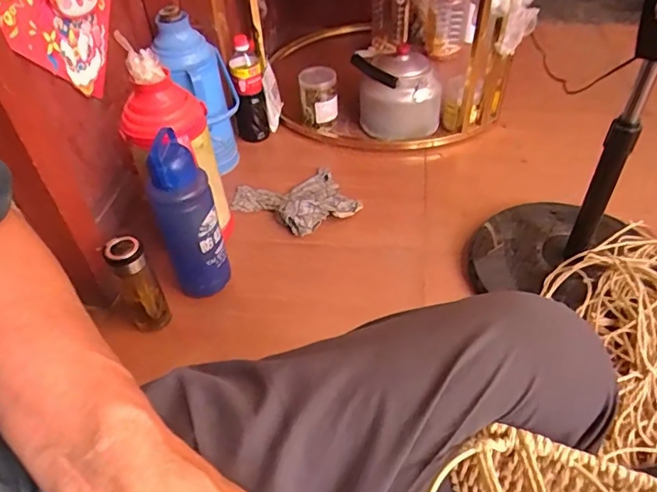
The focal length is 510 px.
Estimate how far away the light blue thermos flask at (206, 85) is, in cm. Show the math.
Edge pixels: (157, 13), (238, 161)
Actual span ≈ 37.8 cm
Span in the image = √((238 - 157)² + (161 - 13)²) = 169 px
Depth = focal length · actual span / span in the image = 510 · 37.8 / 169 = 114.1 cm
